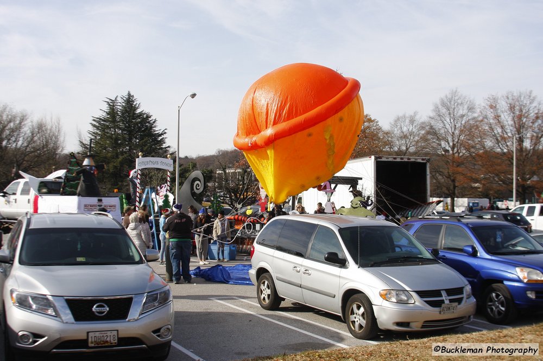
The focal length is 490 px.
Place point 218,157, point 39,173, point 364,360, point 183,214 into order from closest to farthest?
1. point 364,360
2. point 183,214
3. point 39,173
4. point 218,157

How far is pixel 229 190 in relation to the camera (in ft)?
109

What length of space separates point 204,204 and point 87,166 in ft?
67.0

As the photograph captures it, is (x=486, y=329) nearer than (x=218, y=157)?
Yes

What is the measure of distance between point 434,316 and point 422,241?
347 cm

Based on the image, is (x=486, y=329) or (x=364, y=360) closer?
(x=364, y=360)

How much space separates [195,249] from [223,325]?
10201 millimetres

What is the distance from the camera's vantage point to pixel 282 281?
886cm

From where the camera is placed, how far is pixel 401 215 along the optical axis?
2198cm

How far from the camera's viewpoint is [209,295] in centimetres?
1078

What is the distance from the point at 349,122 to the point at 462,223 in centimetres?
572

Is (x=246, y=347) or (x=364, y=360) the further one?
(x=246, y=347)

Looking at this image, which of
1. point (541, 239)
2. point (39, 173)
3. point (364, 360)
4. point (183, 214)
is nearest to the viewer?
point (364, 360)

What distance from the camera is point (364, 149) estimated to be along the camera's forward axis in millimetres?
47562

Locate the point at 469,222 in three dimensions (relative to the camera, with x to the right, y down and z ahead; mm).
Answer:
(3855, 825, 9602)

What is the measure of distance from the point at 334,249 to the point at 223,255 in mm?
9738

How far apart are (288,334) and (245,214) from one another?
53.6ft

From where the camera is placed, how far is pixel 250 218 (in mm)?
18578

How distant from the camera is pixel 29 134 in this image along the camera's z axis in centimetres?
4191

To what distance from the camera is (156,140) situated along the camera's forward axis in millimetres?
57969

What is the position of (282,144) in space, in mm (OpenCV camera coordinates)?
(314, -1026, 13906)

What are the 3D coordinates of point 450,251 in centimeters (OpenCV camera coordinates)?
(345, 137, 951)

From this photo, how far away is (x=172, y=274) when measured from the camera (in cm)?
1226
